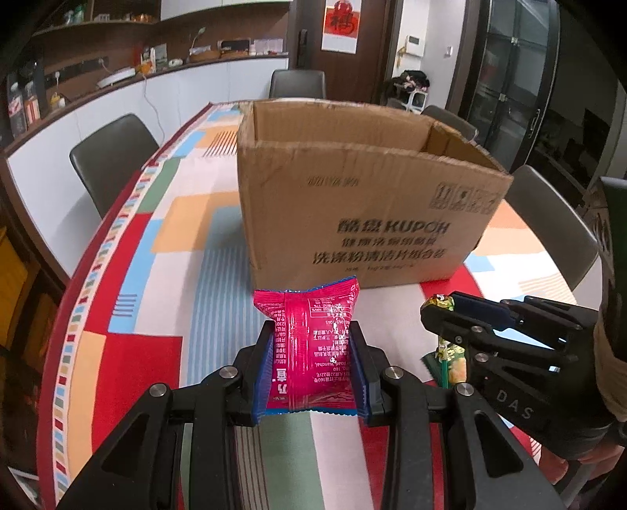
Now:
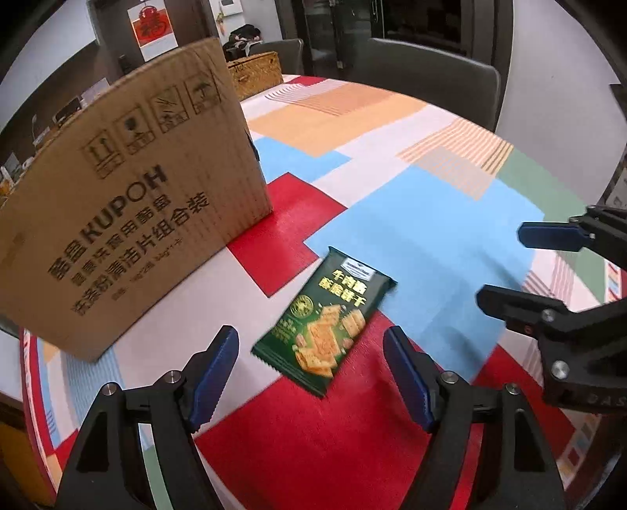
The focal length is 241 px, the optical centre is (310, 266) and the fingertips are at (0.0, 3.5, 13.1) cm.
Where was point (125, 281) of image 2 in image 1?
[365, 265]
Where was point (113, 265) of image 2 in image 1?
[374, 252]
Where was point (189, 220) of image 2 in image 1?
[427, 259]
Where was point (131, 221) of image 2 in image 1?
[412, 238]
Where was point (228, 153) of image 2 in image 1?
[469, 239]
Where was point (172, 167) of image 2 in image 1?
[452, 229]
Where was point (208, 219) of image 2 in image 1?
[431, 264]
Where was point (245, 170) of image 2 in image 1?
[465, 252]
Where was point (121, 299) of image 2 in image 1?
[348, 273]
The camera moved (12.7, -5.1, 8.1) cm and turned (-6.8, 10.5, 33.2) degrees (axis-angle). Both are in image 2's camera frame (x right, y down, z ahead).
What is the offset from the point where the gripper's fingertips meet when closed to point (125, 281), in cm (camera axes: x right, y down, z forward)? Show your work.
Match in image 1: (365, 265)
Lens distortion: too large to triangulate
Depth ≈ 13.3 cm
Right of the camera ≈ -13.1 cm
Down from the camera ≈ 1.1 cm
From the fingertips = (right, down, depth) - fingertips = (-13.1, 1.1, 13.3) - (0.0, 3.5, 13.1) = (-13.1, -2.4, 0.2) cm
Is that point where the fingertips would close? no
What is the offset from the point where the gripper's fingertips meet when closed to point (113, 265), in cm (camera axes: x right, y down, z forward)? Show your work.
Match in image 1: (374, 252)
Lens distortion: too large to triangulate
Depth ≈ 11.9 cm
Right of the camera ≈ -13.0 cm
Down from the camera ≈ -0.1 cm
From the fingertips = (right, down, depth) - fingertips = (-13.0, -0.1, 11.9) - (0.0, 3.5, 13.1) = (-13.0, -3.6, -1.2) cm
Is that point where the fingertips would close? no
